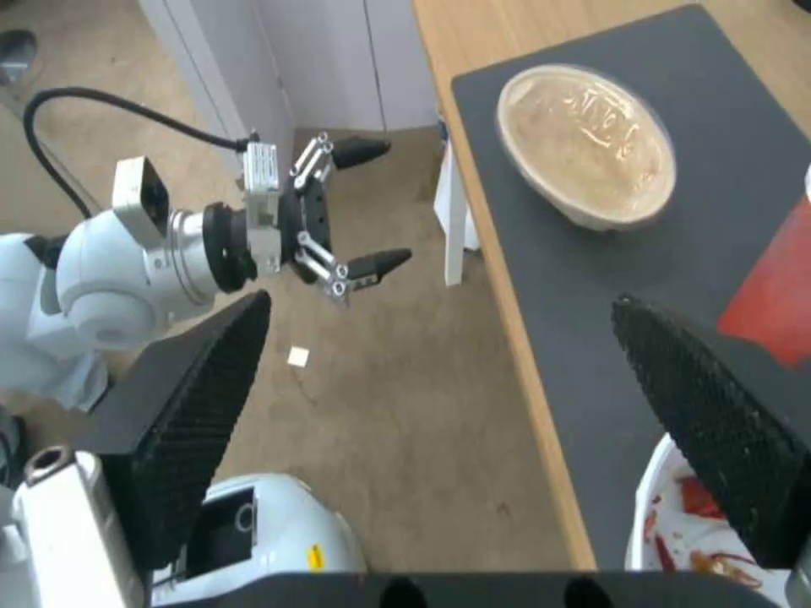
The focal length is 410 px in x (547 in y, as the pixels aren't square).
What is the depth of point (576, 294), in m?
0.46
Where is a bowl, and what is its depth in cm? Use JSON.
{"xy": [581, 138], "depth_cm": 50.3}
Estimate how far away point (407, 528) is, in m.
1.13
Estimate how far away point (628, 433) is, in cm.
39.6
